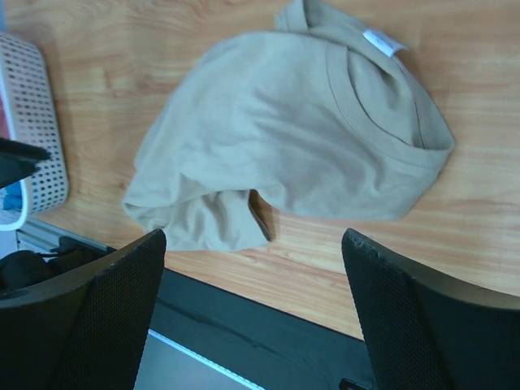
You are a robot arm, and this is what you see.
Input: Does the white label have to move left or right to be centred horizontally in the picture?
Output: left
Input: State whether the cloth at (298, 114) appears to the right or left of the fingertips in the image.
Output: right
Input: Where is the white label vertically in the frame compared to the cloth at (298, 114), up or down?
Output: up
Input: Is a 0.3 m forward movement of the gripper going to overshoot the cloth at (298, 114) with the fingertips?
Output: yes
